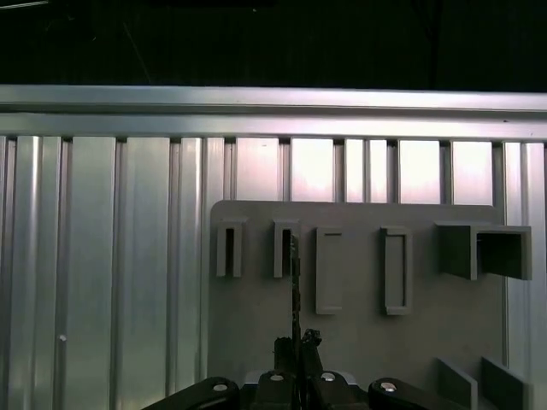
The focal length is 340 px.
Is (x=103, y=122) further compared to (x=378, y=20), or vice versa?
(x=378, y=20)

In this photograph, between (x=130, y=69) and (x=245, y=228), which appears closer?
(x=245, y=228)

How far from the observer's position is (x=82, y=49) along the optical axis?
3.480 ft

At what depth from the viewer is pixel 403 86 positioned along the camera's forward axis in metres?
1.073

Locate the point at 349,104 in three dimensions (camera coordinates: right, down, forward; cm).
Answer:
(5.7, -7.7, 24.8)

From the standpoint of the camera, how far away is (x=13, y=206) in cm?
24.0

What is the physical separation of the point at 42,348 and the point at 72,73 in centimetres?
108.5

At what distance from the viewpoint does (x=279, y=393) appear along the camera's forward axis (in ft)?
0.343

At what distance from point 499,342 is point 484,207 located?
9.7 centimetres

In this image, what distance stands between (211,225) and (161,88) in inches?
4.21

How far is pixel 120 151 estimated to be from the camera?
24.6 cm

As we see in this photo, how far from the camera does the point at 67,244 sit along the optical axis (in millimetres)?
240

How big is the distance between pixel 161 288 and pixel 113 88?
0.149 m

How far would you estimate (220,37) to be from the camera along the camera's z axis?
106.2cm

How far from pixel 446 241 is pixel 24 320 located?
11.82 inches

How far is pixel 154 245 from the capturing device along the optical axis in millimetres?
241

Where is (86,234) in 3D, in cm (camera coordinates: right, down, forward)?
(-13.3, 1.8, 24.0)

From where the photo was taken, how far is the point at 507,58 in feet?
3.613

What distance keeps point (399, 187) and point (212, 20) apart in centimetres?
104.3

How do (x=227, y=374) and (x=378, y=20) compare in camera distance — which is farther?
(x=378, y=20)

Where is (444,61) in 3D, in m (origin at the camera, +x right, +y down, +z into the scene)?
(0.559, -0.479, 1.087)
